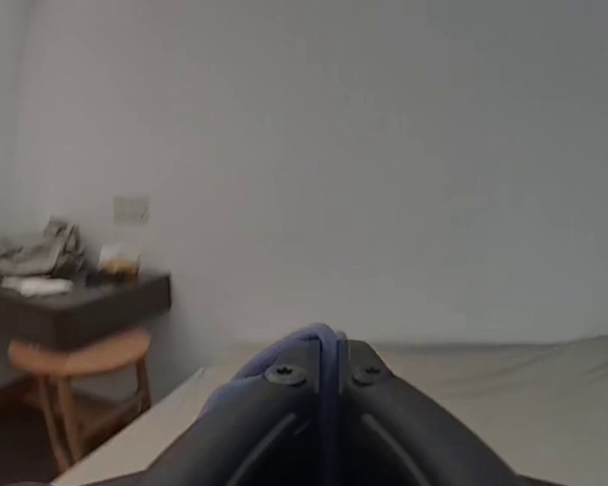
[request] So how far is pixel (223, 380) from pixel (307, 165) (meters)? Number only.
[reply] 0.768
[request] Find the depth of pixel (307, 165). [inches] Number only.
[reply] 57.7
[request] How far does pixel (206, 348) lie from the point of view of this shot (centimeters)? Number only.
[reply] 164.8
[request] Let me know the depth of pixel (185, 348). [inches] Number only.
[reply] 65.8
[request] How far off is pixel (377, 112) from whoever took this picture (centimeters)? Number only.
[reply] 138.4
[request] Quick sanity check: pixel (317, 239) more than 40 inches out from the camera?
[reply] Yes.
